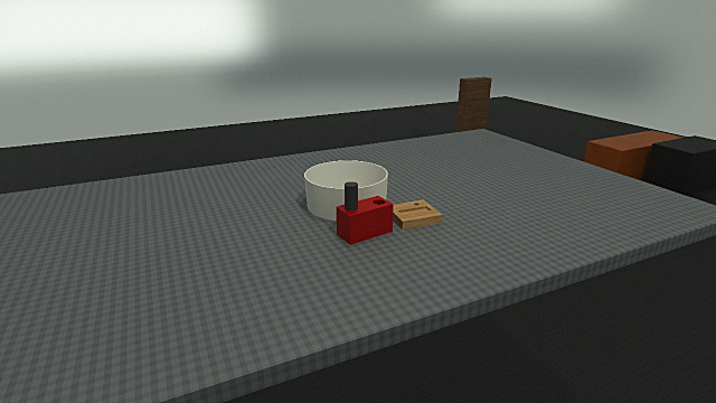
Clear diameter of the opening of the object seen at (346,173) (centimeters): 15.2
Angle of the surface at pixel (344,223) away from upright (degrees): 0
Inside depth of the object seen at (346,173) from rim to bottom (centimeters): 5.9
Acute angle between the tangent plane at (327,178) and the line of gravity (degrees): 2
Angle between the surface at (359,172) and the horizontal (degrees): 88
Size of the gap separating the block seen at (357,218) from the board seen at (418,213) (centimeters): 1.8
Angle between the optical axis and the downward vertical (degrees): 67
